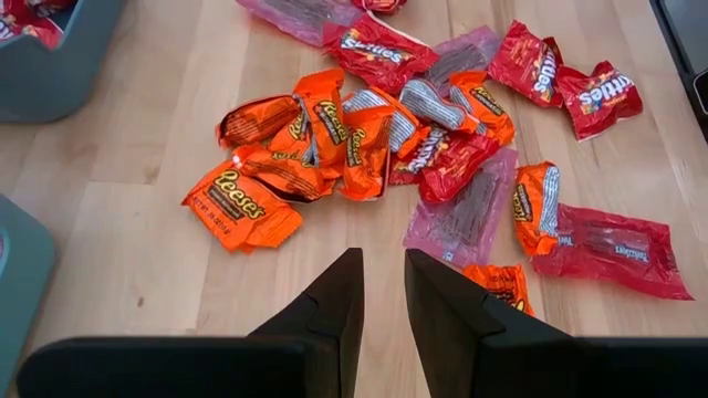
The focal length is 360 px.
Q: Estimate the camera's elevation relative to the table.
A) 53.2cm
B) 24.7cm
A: B
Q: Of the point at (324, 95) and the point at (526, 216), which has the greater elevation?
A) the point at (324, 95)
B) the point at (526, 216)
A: A
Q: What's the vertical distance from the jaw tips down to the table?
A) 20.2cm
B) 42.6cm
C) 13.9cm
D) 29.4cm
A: C
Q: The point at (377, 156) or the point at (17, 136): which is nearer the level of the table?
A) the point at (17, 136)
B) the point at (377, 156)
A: A
